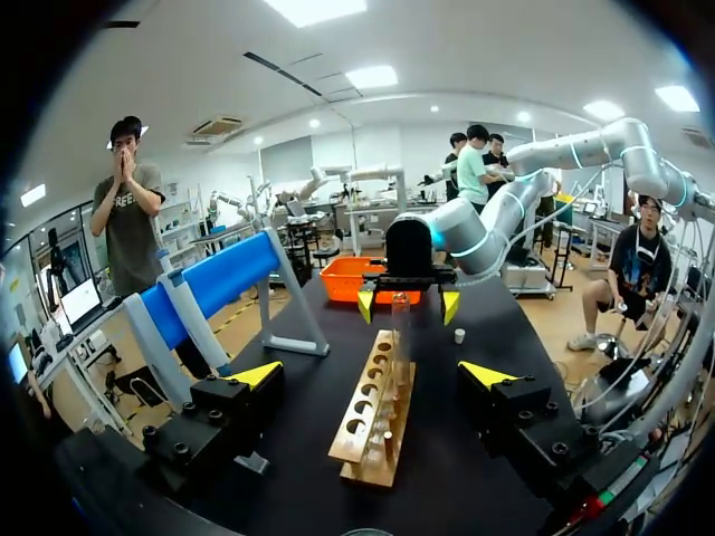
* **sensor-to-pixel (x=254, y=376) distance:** 0.1 m.
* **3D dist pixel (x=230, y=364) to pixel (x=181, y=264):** 4.4 m.
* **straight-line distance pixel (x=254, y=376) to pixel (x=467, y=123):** 5.8 m.
